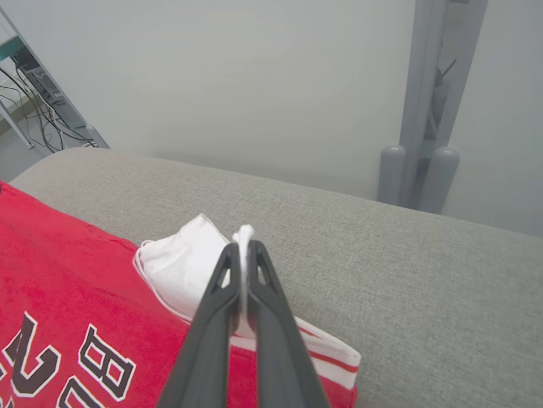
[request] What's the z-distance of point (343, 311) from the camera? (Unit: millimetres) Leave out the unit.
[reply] 213
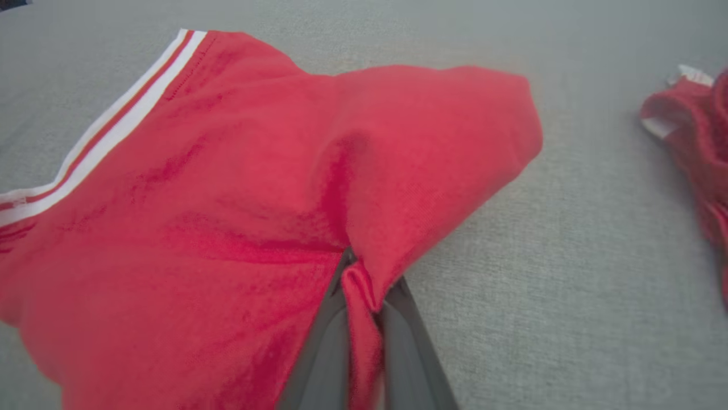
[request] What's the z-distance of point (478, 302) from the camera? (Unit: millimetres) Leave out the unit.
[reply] 136
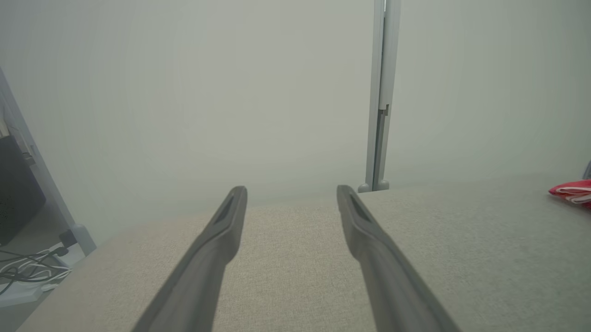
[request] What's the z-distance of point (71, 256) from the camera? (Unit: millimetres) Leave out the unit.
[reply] 919
